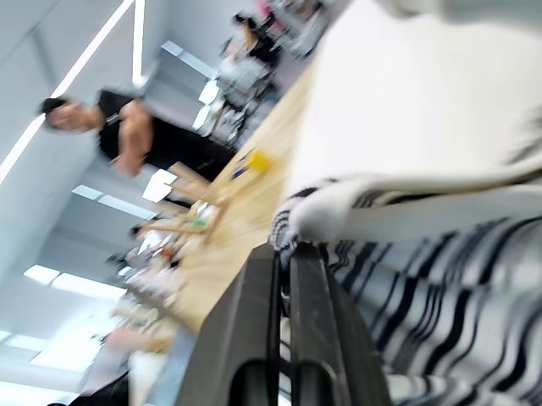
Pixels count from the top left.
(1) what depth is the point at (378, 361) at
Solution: 2.2 in
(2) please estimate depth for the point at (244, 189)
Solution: 25.1 in
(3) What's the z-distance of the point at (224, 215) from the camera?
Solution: 26.7 in
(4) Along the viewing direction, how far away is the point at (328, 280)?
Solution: 2.7 in
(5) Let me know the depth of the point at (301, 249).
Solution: 3.1 in
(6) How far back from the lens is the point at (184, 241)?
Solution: 36.0 in
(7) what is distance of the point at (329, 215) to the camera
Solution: 3.3 in
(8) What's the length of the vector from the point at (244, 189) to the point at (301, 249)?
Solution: 22.5 in
